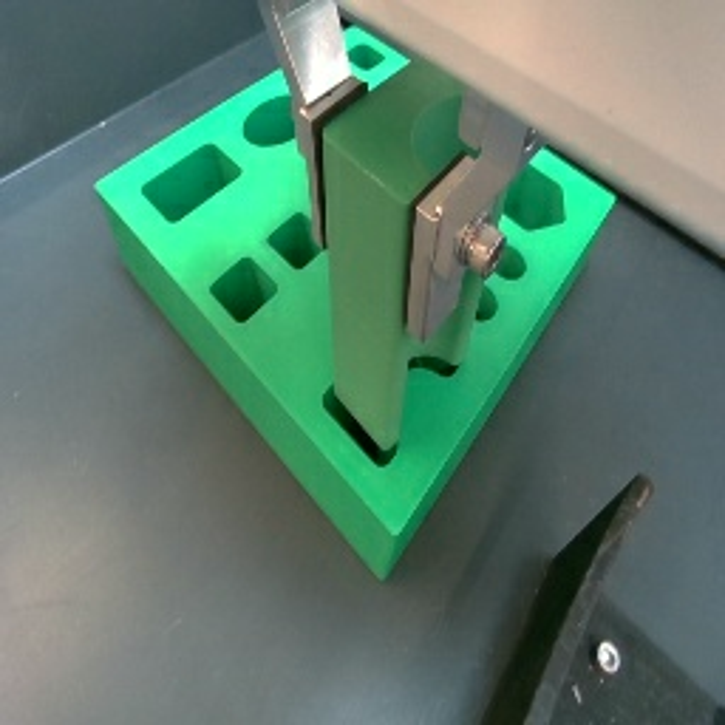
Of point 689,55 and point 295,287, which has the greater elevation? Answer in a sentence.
The one that's higher is point 689,55.
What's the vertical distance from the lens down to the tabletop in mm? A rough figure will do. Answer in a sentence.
The lens's height over the tabletop is 219 millimeters.
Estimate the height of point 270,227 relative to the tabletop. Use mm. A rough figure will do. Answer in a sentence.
Relative to the tabletop, the height of point 270,227 is 49 millimeters.
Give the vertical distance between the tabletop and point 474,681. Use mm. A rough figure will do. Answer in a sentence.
Relative to the tabletop, the height of point 474,681 is 0 millimeters.
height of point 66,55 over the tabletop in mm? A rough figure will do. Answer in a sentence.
Measured up from the tabletop, point 66,55 is at 42 millimeters.
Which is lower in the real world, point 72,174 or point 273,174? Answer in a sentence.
The one that's lower is point 72,174.
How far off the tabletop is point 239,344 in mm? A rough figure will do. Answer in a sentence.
Point 239,344 is 49 millimeters above the tabletop.
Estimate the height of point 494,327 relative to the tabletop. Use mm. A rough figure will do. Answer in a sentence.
Measured up from the tabletop, point 494,327 is at 49 millimeters.
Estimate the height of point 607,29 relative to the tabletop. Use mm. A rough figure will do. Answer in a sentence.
Relative to the tabletop, the height of point 607,29 is 192 millimeters.
